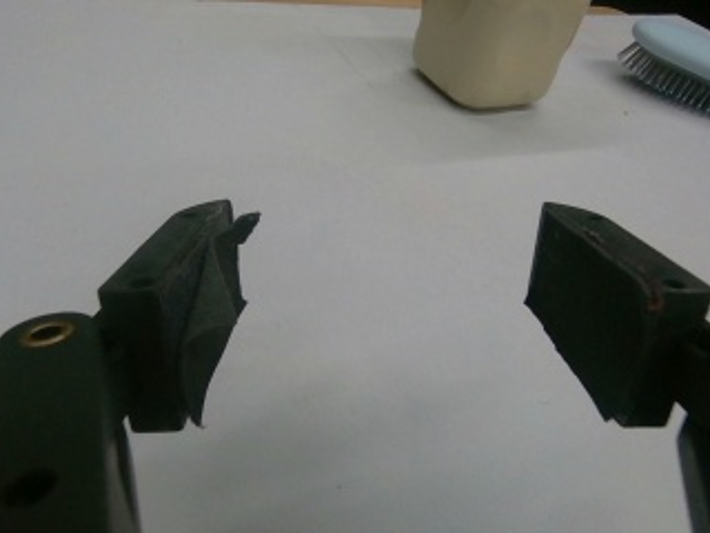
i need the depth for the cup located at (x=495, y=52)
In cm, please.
28
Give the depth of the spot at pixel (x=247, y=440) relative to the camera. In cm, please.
14
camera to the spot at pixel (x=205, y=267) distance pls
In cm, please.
9
